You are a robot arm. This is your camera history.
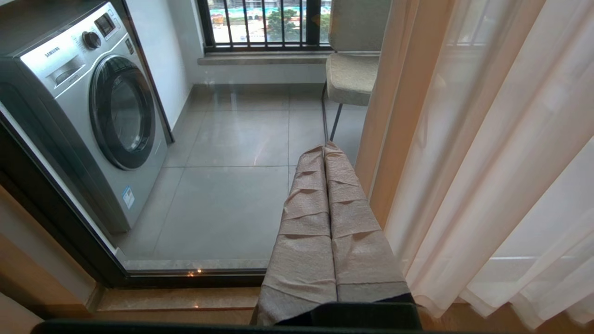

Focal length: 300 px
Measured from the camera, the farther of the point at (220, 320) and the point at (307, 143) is the point at (307, 143).
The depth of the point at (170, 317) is 107 cm.
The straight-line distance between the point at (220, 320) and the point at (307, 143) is 94 cm.
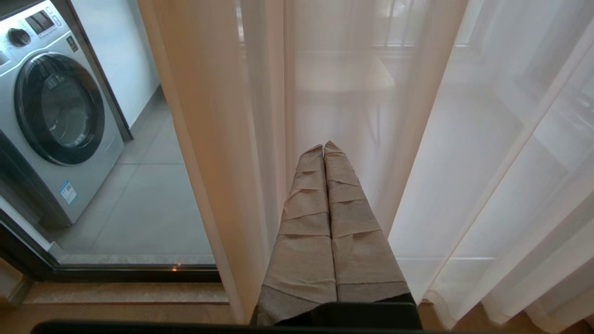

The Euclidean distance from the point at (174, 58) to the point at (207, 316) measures 95 cm.
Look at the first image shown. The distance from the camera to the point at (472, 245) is 74 cm.
